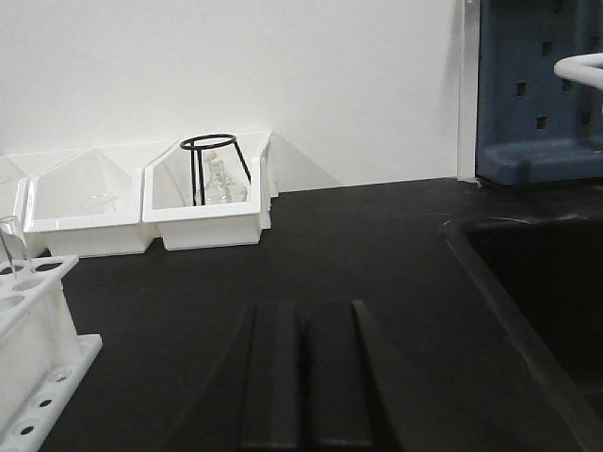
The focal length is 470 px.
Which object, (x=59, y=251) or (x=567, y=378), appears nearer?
(x=567, y=378)

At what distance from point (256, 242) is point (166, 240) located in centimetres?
12.3

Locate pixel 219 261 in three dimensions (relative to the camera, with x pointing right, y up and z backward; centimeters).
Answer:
(-10.6, -6.3, -59.6)

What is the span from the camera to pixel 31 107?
0.791 meters

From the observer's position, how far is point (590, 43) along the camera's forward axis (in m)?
0.707

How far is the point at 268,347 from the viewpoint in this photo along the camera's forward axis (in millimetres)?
92

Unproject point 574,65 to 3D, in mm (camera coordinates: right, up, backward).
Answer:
(311, 168, -540)

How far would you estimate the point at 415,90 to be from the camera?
768 millimetres

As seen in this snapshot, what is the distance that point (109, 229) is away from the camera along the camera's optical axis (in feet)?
2.054

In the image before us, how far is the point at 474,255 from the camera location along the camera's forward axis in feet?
1.788

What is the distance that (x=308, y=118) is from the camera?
2.591ft

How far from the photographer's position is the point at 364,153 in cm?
80.9

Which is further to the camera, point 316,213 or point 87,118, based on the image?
point 87,118

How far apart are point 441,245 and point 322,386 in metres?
0.526

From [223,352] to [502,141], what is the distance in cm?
57.3

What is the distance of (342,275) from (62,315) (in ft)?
0.927

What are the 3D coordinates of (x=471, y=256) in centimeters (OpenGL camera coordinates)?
(19.6, -5.2, -54.3)

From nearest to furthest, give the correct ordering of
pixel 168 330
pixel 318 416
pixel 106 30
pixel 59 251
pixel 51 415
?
pixel 318 416 → pixel 51 415 → pixel 168 330 → pixel 59 251 → pixel 106 30

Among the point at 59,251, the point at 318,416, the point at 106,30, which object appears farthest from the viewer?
the point at 106,30

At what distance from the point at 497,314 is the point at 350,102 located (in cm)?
45.2

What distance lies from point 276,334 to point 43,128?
2.785 feet

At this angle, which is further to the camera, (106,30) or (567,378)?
(106,30)

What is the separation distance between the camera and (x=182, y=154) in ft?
2.464
